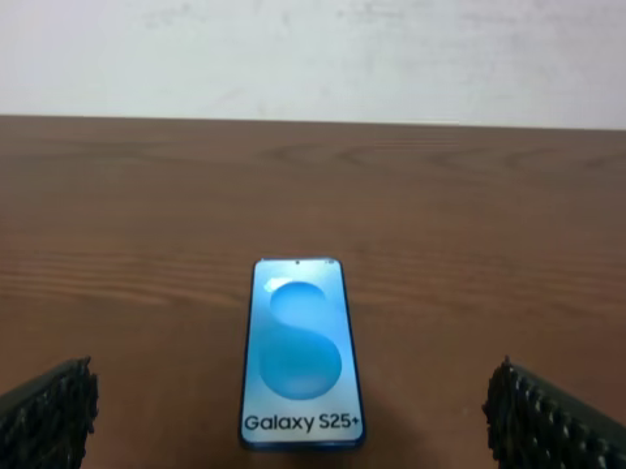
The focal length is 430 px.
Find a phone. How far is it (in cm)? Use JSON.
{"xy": [301, 412], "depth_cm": 25.5}
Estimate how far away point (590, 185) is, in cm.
47.9
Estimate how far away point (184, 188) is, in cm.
45.8
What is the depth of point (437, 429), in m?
0.26
